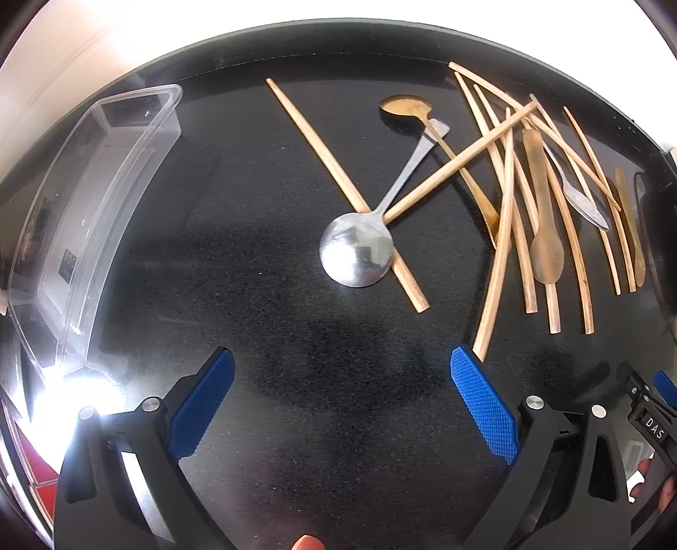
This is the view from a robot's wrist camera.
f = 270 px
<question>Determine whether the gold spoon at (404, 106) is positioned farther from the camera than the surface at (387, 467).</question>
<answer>Yes.</answer>
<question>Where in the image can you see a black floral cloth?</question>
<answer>I can't answer that: there isn't a black floral cloth in the photo.</answer>
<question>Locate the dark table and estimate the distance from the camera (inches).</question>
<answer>(261, 234), 6.8 inches</answer>
